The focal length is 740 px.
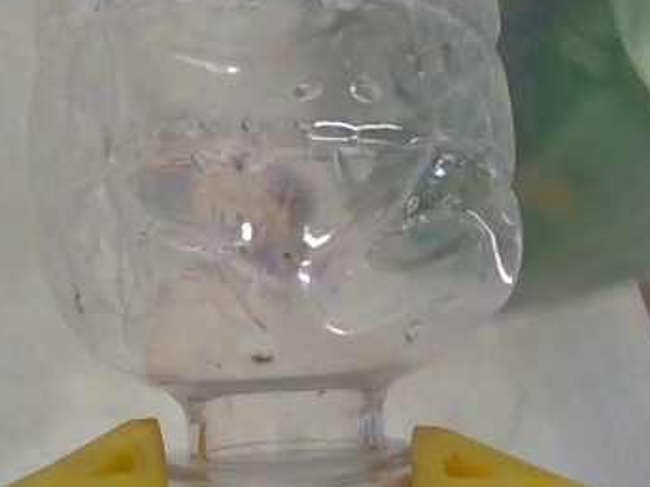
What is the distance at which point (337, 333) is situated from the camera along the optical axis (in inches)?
3.38

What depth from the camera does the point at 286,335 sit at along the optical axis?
8.4 cm

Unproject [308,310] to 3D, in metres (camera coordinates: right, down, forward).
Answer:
(-0.002, 0.007, 0.085)

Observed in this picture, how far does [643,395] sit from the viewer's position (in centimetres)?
54.0

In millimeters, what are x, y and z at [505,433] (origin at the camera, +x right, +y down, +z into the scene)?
(91, 95, 386)

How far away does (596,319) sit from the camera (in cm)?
53.1

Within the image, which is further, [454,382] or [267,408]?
[454,382]

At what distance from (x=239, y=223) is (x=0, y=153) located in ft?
0.568

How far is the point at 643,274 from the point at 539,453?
0.360 feet

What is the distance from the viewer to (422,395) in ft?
1.134

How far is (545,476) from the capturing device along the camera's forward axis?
0.080m

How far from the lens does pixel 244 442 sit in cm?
8.6

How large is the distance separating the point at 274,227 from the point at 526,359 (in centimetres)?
37.3

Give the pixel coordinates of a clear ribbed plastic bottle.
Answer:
[278,99]

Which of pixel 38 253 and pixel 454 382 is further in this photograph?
pixel 454 382

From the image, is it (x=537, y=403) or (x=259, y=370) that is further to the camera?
(x=537, y=403)

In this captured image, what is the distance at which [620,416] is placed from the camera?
49.7 centimetres

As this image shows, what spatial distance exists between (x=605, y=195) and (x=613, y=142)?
0.028 m
